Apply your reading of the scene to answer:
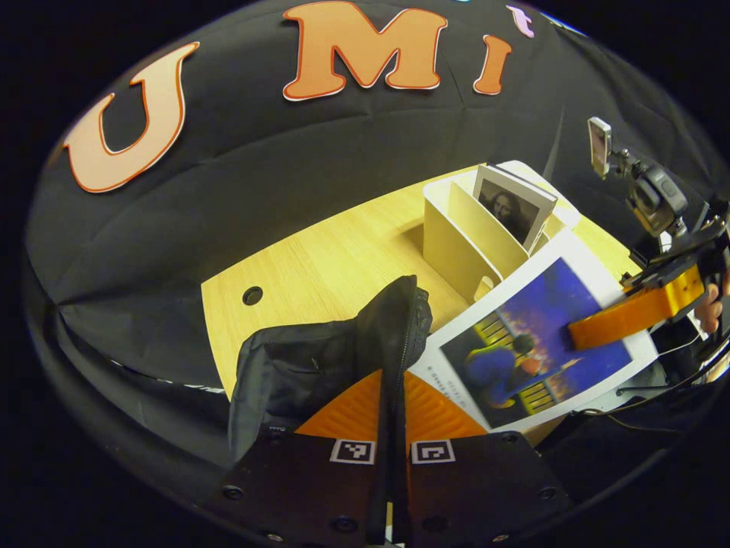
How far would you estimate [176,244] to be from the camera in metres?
0.423

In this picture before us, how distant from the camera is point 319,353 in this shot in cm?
35.7

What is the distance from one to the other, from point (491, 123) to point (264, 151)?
2.207ft

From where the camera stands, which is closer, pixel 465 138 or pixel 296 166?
pixel 296 166

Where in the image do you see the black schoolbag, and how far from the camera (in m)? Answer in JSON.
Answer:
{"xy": [325, 358], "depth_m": 0.352}

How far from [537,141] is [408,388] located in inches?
47.60

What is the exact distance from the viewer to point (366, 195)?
2.082 ft

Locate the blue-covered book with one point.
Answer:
(530,342)

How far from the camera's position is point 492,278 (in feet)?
1.155

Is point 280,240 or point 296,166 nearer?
point 296,166

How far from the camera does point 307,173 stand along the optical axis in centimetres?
48.1

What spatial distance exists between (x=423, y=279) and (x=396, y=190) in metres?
0.357

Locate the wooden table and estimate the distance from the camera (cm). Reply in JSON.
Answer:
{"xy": [325, 262], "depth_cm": 55.2}

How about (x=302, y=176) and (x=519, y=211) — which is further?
(x=302, y=176)

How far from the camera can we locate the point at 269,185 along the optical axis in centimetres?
45.4

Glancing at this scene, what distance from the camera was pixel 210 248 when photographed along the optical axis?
49.2cm

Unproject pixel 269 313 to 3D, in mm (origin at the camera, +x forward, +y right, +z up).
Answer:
(483, -204, -93)

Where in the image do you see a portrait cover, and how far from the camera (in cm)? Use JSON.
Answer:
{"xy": [511, 205], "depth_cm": 36.4}

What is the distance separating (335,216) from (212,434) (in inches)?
31.86

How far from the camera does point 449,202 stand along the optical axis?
0.464 m

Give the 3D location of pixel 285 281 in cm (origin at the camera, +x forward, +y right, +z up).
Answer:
(53.2, -18.1, -1.8)

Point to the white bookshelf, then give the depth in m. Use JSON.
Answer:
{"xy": [458, 243], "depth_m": 0.390}
